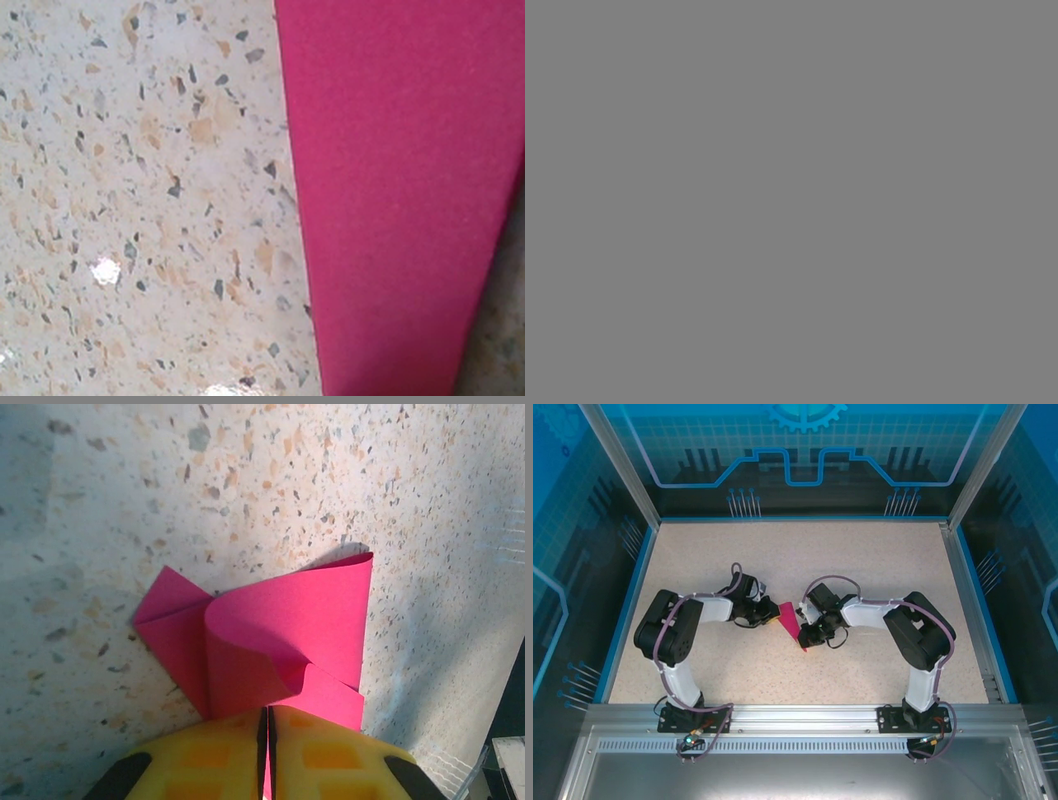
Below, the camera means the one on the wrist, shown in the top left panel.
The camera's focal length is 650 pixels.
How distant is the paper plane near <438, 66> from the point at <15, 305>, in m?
0.112 m

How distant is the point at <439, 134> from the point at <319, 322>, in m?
0.030 m

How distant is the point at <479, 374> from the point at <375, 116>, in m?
0.033 m

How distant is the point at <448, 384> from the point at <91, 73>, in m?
0.075 m

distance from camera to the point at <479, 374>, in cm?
Depth: 7.5 cm.

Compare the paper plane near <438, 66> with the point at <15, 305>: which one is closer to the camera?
The paper plane near <438, 66>, by the look of it.

